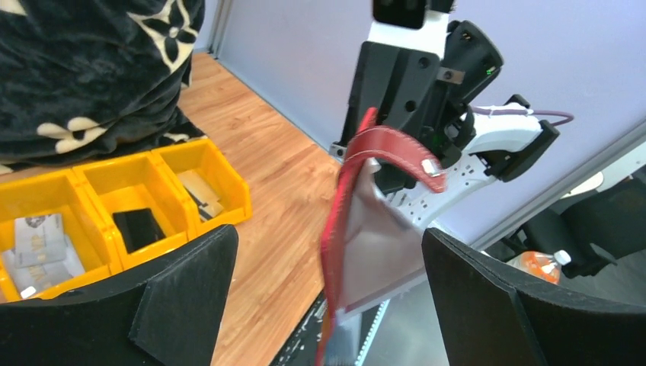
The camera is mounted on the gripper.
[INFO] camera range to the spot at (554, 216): 2.448 meters.
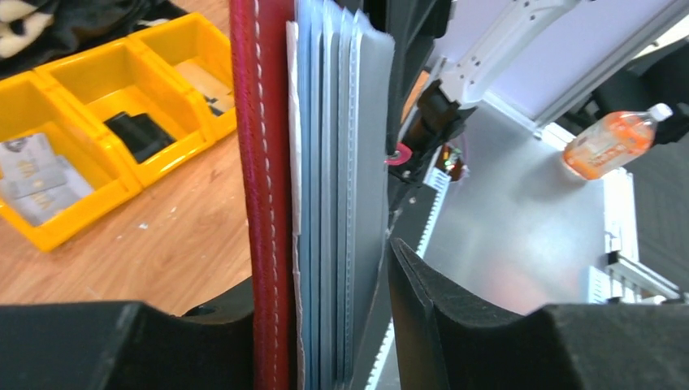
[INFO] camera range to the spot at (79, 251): 0.410 meters.
